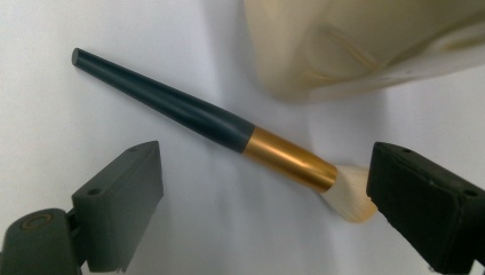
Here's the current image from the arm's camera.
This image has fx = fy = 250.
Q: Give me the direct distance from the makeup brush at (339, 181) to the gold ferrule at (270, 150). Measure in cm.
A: 3.6cm.
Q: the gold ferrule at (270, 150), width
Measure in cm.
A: 1.5cm.
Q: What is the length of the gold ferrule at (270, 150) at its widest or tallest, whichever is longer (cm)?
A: 4.5cm.
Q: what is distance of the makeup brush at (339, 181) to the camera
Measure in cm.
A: 12.0cm.
